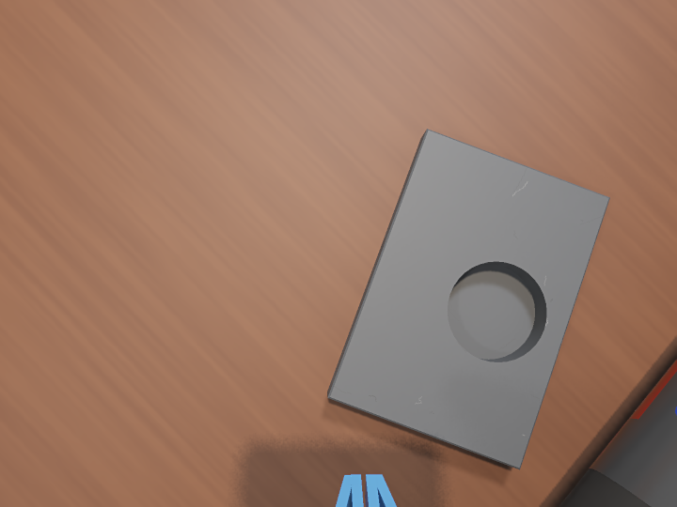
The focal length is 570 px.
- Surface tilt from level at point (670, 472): 64°
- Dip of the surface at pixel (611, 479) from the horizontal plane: 84°
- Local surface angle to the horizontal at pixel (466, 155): 0°
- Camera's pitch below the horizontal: 85°
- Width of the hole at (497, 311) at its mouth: 3 cm
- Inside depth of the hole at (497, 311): 1 cm
